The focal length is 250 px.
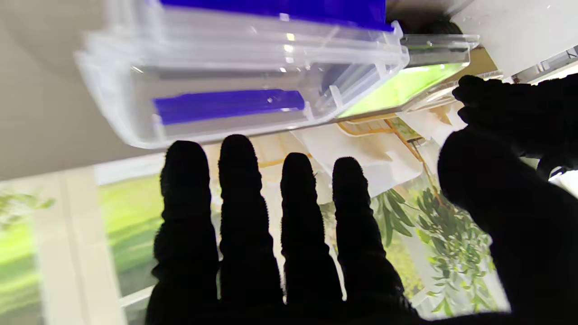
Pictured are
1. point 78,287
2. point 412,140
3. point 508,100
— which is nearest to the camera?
point 508,100

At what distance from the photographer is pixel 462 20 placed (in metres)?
0.310

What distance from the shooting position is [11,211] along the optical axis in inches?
14.10

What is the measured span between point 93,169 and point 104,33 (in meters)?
0.345

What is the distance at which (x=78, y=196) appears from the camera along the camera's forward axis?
15.45 inches

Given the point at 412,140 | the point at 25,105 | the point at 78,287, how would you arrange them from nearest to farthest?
the point at 25,105, the point at 78,287, the point at 412,140

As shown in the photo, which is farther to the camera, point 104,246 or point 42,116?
point 104,246

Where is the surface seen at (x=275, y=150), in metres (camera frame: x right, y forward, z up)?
(-0.041, 0.535, 0.021)

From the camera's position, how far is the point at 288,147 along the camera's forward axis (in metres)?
0.552

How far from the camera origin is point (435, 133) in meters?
0.777

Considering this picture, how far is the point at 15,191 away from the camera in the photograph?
0.367 m

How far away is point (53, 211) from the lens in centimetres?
37.5

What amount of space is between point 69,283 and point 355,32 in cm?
49.5

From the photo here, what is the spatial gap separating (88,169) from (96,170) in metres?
0.012

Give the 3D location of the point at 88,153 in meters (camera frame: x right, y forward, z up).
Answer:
(-0.285, 0.338, 0.009)

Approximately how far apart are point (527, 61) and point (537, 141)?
1.989 ft

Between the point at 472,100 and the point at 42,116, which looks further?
the point at 472,100

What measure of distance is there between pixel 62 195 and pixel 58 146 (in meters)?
0.150

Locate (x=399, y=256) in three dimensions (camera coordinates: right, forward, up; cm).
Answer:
(23.2, 54.6, -21.3)

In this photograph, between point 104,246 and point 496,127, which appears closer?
point 496,127

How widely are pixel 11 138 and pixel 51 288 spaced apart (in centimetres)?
24.2

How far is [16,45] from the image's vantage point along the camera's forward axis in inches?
5.77

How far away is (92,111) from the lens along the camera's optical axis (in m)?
0.243
